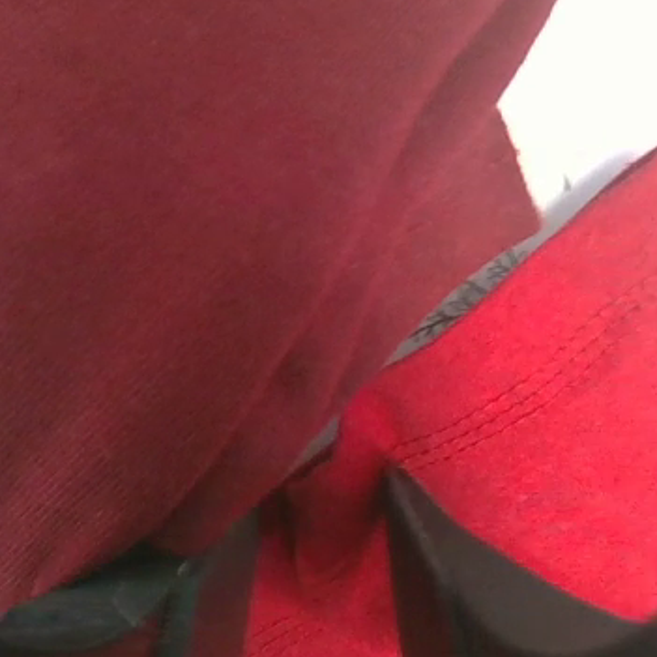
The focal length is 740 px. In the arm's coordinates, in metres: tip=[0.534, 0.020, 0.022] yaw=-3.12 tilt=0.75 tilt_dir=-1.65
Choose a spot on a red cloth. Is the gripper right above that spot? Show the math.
Red cloth: at (98, 210)
Going straight down, the gripper lands at: (315, 483)
Gap right in the picture ≈ -0.027 m
Gap up in the picture ≈ 0.047 m
Picture right, in the arm's axes = (cos(yaw), sin(yaw)) = (cos(-3.12), sin(-3.12)) = (-1.000, -0.022)
Picture up, in the arm's axes = (-sin(yaw), cos(yaw)) = (0.022, -1.000)
Move = gap right × picture right + gap up × picture up = -0.027 × (-1.000, -0.022) + 0.047 × (0.022, -1.000) = (0.028, -0.046) m
Goal = tip + move = (0.534, 0.020) + (0.028, -0.046) = (0.562, -0.026) m
Length of the move = √(0.028² + (-0.046)²) = 0.054 m
Lined up (within 0.02 m)? 0.054 ≥ 0.02, so no
